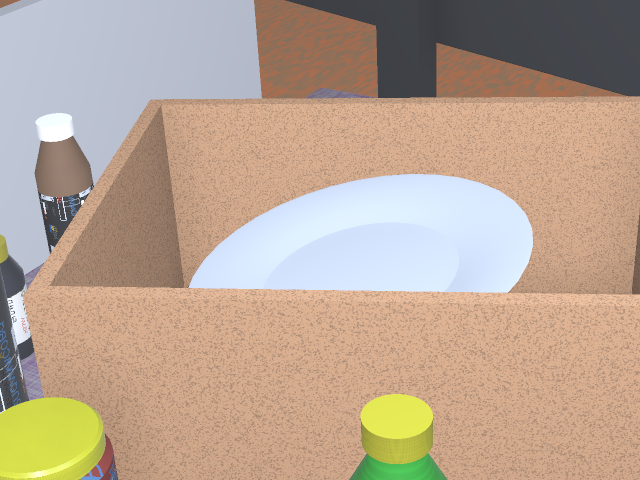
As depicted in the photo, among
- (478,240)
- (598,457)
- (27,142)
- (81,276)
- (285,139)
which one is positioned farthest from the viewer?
(27,142)

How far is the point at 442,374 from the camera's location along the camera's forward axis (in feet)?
2.072

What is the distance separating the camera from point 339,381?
0.642 meters

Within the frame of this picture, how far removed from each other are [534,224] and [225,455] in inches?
13.82

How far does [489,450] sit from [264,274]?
231 mm

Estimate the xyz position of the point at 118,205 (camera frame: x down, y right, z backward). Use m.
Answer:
(-0.024, -0.140, -0.777)

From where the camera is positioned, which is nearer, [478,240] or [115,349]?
[115,349]

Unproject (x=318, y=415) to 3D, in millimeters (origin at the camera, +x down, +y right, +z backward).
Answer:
(103, -1, -655)

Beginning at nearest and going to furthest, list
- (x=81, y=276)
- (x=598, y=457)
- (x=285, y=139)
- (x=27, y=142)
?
(x=598, y=457), (x=81, y=276), (x=285, y=139), (x=27, y=142)

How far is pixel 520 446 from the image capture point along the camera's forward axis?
65.0 cm

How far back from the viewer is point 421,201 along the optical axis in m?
0.836

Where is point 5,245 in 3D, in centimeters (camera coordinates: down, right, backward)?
(0.4, -24.0, -85.4)

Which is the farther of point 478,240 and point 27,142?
point 27,142

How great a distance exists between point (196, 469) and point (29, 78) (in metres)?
0.545

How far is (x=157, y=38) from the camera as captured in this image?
124.3 centimetres

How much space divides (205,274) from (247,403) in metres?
0.174

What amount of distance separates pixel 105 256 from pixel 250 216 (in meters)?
0.199

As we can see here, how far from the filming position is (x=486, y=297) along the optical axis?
0.611 metres

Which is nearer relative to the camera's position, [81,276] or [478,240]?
[81,276]

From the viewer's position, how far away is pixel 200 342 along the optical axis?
0.639 metres

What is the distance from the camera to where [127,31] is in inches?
47.17

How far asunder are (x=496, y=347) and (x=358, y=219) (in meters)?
0.248

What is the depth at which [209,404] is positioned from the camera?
0.660 meters
